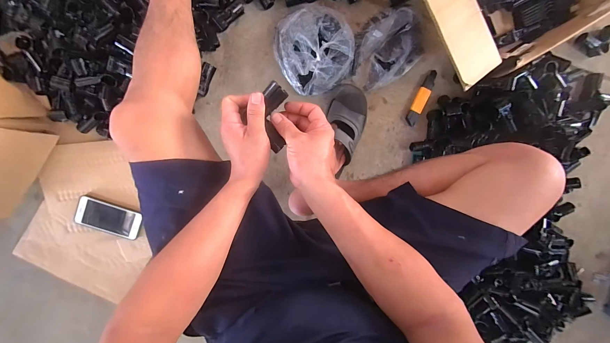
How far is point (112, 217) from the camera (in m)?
0.676
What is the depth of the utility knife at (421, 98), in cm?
70.6
